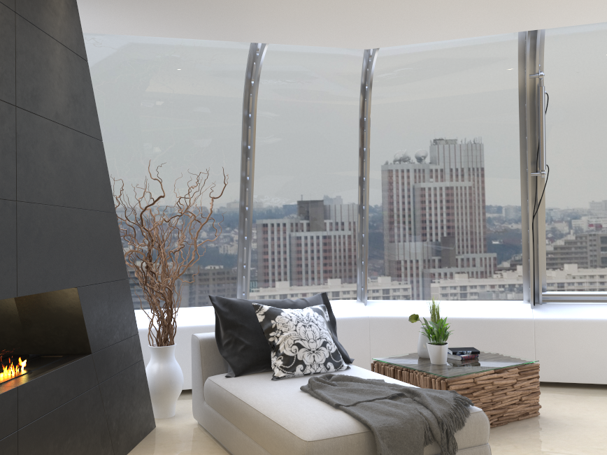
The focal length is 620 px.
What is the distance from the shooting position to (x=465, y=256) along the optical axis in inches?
247

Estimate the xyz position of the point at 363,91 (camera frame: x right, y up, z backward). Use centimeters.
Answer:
(59, 133, -604)

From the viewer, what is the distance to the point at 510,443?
4.16m

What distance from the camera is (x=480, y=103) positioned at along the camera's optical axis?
5.84 m

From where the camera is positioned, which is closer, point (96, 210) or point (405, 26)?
point (96, 210)

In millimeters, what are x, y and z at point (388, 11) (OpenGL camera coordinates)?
(566, 1438, -4106)

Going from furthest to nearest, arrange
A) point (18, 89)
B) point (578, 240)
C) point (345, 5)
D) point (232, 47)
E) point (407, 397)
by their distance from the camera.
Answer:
point (578, 240) > point (232, 47) > point (345, 5) > point (407, 397) > point (18, 89)

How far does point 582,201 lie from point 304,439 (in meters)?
4.01

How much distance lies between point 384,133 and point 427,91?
580 mm

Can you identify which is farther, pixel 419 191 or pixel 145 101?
pixel 419 191

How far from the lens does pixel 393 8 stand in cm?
404

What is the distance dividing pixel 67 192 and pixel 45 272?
49 centimetres

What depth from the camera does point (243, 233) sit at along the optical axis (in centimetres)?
616

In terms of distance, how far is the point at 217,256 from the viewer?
6.18 meters

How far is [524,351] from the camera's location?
5.72 m

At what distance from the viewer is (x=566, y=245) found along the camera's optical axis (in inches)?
235

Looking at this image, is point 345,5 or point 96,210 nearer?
point 96,210

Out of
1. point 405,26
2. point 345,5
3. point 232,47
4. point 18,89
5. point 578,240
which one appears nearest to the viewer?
point 18,89

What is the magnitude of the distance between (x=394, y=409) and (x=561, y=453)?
138cm

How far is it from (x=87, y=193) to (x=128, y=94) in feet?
7.32

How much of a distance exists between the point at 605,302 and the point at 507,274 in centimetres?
93

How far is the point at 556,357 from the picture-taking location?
5638mm

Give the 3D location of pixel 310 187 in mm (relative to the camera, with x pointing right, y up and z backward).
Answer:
(67, 401, -6233)
